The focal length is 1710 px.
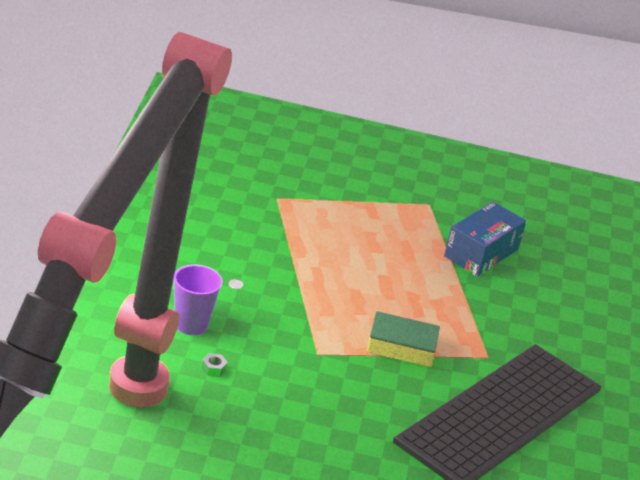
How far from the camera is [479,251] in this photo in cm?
283.7

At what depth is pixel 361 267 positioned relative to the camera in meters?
2.828

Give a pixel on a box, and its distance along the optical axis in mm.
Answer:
(484, 238), 2843 mm

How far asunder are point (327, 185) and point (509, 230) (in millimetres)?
347

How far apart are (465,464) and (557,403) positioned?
22.5cm

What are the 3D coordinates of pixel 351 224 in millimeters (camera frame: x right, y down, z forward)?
(54, -27, 2927)

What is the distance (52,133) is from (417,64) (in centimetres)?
125.8

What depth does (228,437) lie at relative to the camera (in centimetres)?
243.5

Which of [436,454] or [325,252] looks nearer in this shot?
[436,454]

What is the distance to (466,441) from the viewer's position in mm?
2487

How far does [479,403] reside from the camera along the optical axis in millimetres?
2566

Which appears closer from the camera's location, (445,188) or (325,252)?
(325,252)

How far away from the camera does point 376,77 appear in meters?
5.227

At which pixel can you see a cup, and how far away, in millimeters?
(195, 297), 2557 millimeters

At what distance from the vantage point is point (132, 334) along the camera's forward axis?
239.4 centimetres

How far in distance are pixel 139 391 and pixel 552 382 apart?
64.7 cm

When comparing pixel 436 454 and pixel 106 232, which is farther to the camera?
pixel 436 454

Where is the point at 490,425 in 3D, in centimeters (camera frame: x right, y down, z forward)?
(25.2, 27.4, 252.5)

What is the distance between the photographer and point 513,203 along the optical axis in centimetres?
307.1
